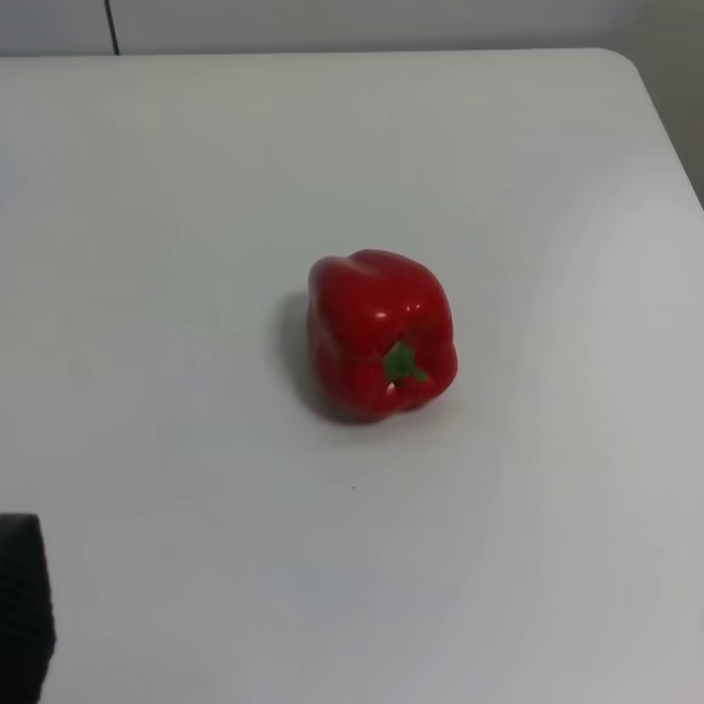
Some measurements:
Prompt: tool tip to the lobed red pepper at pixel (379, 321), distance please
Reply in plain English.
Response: I estimate 0.298 m.

